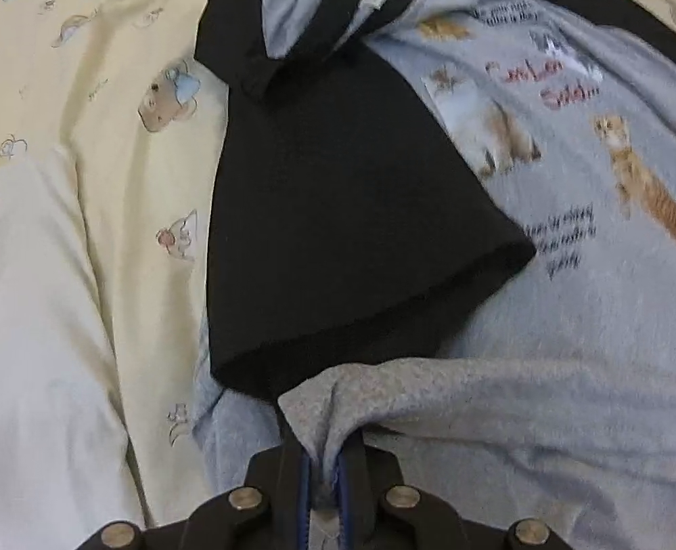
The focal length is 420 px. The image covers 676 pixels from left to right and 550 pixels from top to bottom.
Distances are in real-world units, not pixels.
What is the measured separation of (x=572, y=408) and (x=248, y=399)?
0.429 feet

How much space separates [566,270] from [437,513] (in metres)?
0.150

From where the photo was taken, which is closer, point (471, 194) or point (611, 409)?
point (611, 409)

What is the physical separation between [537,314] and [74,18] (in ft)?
1.375

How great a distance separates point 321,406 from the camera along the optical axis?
110 millimetres

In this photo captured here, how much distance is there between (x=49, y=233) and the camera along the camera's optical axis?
7.80 inches

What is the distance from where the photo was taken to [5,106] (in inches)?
9.38

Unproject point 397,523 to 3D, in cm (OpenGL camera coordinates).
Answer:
(1.2, -4.8, -7.1)

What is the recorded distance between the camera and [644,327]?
166 millimetres

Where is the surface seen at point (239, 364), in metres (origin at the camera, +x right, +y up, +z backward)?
(-0.039, -0.035, -0.160)

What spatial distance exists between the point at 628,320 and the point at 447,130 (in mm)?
140

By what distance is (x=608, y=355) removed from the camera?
161mm

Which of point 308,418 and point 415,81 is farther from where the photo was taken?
point 415,81

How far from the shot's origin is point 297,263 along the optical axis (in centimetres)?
18.2

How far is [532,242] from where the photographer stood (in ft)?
0.608

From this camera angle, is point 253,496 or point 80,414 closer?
point 253,496

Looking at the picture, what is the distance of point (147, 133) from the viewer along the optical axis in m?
0.221

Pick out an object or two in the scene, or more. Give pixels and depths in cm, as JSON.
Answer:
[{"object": "cream quilt", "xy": [63, 53], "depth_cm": 25.1}, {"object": "T-shirt", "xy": [625, 249], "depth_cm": 18.6}]
